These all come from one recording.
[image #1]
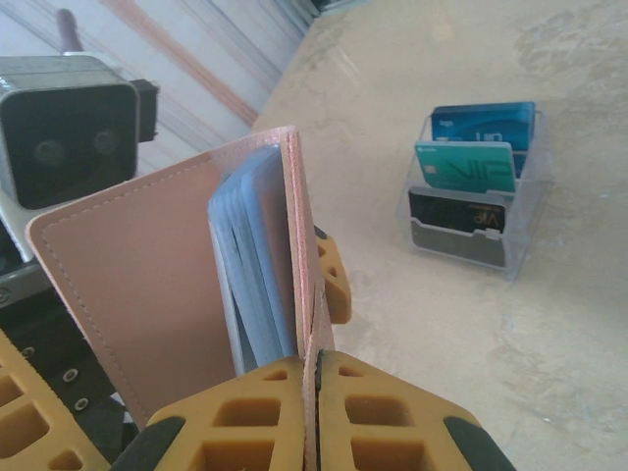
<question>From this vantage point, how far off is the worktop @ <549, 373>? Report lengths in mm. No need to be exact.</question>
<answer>269</answer>
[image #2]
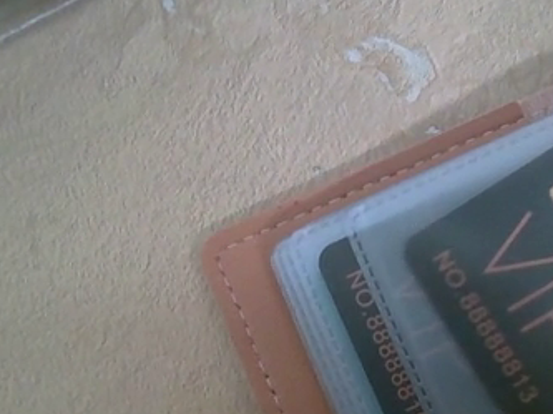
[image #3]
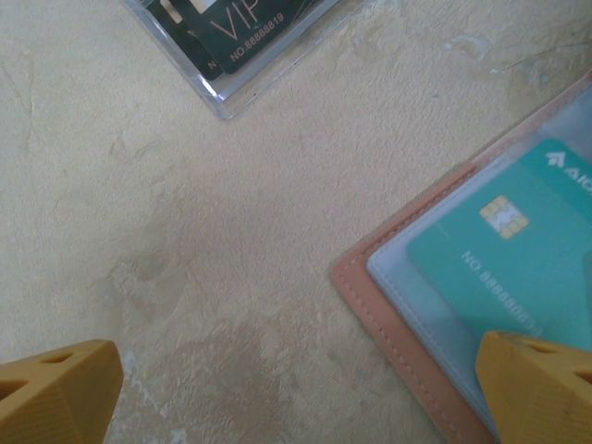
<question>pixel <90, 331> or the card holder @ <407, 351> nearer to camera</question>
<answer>card holder @ <407, 351></answer>
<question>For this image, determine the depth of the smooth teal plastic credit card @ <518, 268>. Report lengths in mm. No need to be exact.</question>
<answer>100</answer>
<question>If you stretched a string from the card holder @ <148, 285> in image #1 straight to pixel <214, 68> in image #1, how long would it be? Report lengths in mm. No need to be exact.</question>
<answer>702</answer>
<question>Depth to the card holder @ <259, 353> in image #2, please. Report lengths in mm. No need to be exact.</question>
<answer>108</answer>
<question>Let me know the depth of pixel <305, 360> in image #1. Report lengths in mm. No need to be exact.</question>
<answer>82</answer>
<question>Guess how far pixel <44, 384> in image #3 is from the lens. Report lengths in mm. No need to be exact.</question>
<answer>69</answer>
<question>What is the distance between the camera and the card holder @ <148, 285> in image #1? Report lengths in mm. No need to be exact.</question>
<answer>125</answer>
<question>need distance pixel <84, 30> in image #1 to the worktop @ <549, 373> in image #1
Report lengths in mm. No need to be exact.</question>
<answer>733</answer>
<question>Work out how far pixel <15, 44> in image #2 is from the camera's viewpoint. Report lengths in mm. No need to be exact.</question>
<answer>119</answer>
